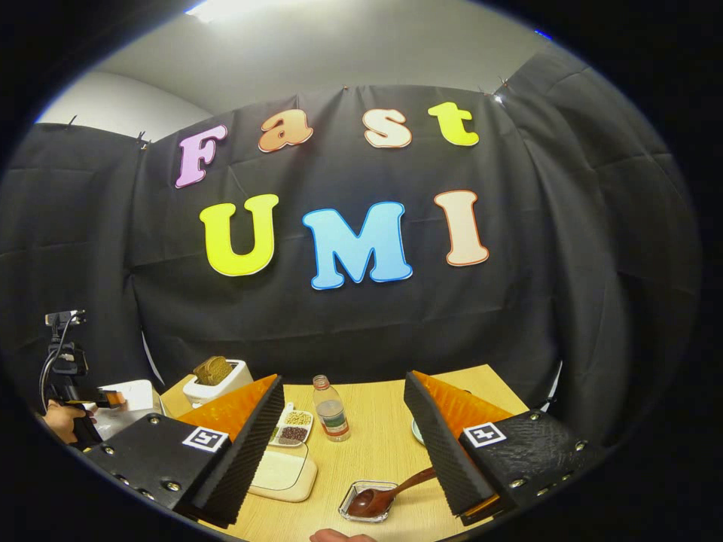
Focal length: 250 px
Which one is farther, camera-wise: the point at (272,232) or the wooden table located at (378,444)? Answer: The point at (272,232)
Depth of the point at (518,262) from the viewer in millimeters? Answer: 824mm
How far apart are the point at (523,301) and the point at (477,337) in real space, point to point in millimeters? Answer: 257mm
